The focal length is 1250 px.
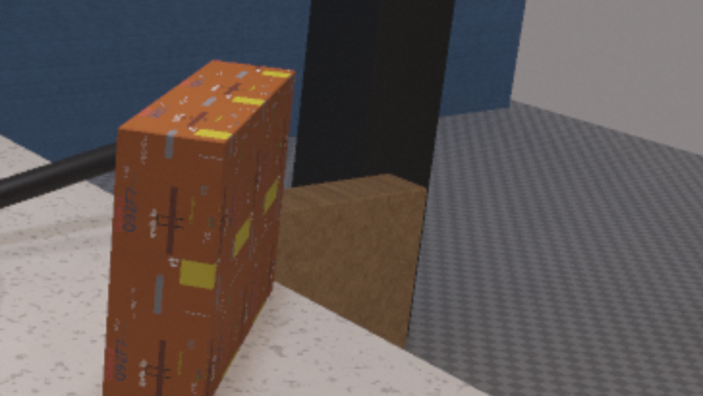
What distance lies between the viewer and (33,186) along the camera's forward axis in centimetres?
92.3

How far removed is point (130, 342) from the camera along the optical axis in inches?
27.63

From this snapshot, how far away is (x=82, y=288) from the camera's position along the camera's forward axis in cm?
87.4

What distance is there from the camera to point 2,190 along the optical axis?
0.91 meters

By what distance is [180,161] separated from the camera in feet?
2.19

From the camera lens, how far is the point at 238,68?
0.85 meters
